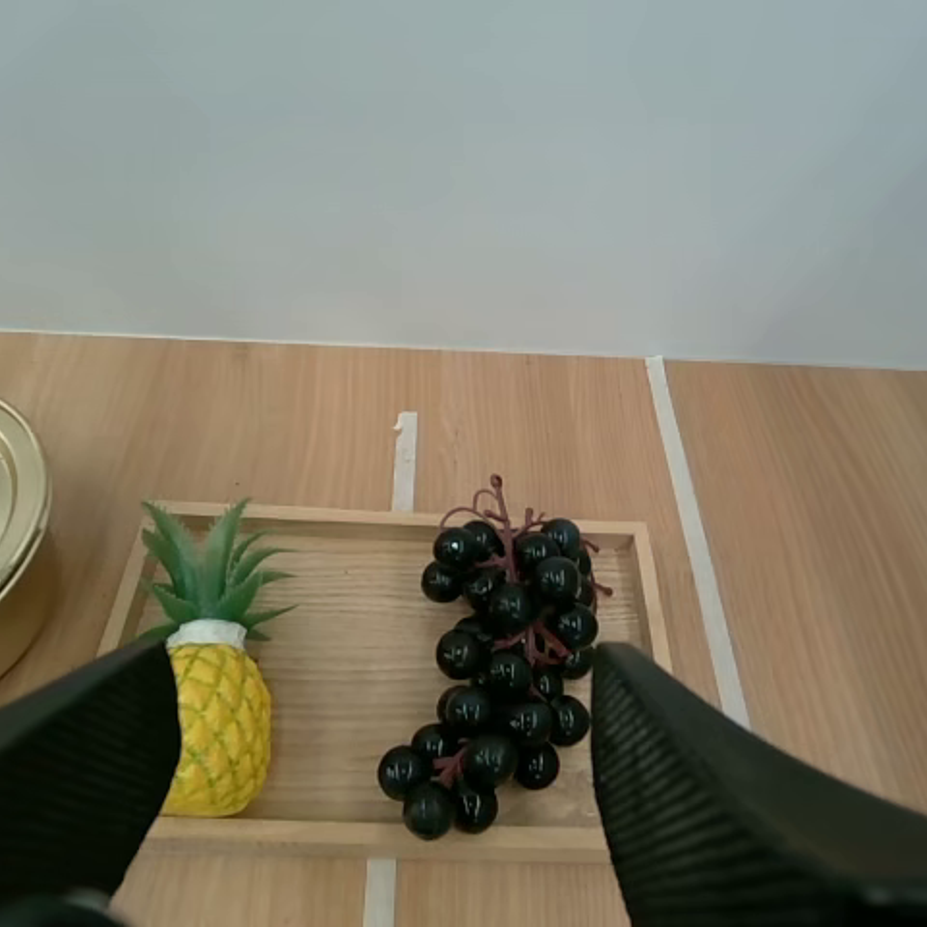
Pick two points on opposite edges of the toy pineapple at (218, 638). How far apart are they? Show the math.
Actual size: about 12.1 cm
Edges: (213, 525), (226, 814)
Apparent size = sqrt((226 - 213)^2 + (814 - 525)^2) = 289 px
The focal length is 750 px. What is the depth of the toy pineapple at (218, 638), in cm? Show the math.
Depth = focal length * actual size / apparent size = 750 * 12.1 / 289 = 31.4 cm
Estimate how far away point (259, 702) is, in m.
0.300
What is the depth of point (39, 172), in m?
0.399
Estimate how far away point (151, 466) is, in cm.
42.8
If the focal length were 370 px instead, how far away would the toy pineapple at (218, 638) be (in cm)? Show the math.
Depth = focal length * actual size / apparent size = 370 * 12.1 / 289 = 15.5 cm
